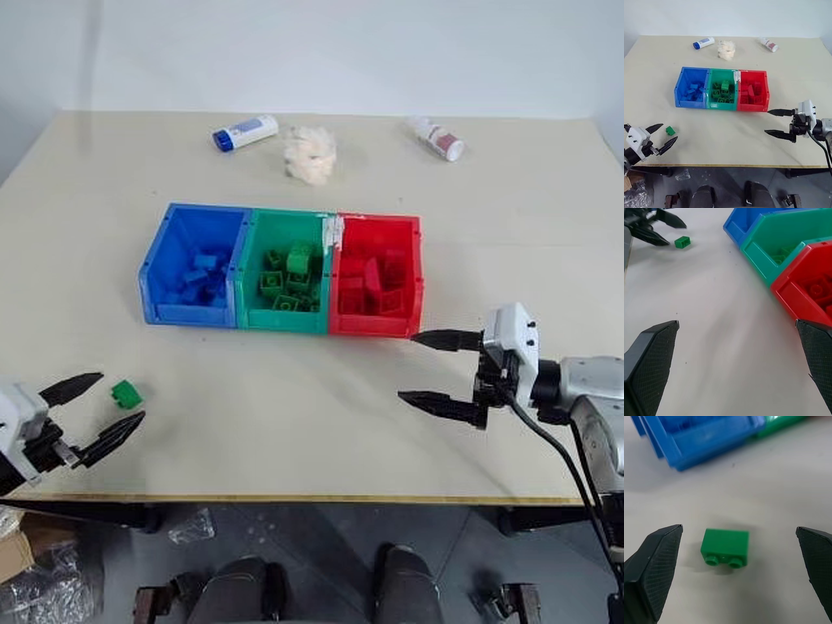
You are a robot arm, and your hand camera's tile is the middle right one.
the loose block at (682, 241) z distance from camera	367 millimeters
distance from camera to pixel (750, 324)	217 millimeters
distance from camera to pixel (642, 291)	276 millimeters
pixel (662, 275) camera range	304 millimeters
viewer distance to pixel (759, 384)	161 millimeters
